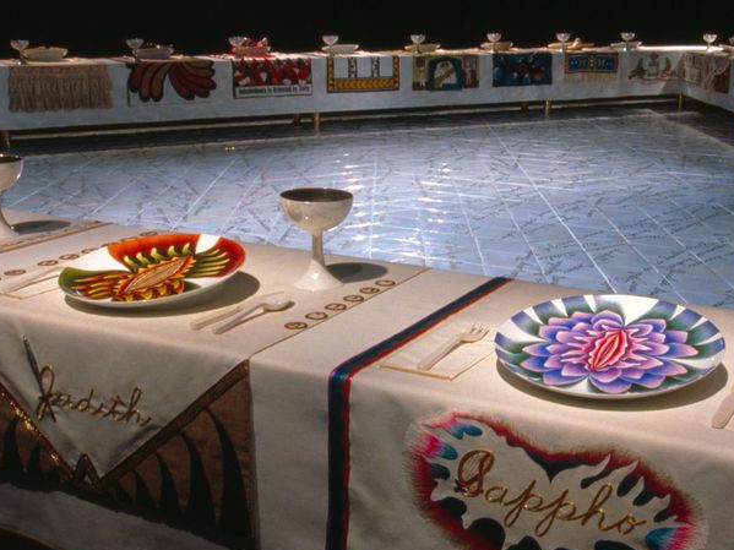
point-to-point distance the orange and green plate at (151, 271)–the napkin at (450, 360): 0.64 m
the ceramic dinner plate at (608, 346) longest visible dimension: 0.36 m
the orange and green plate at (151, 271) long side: 0.34 m
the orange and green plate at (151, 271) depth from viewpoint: 2.51 m
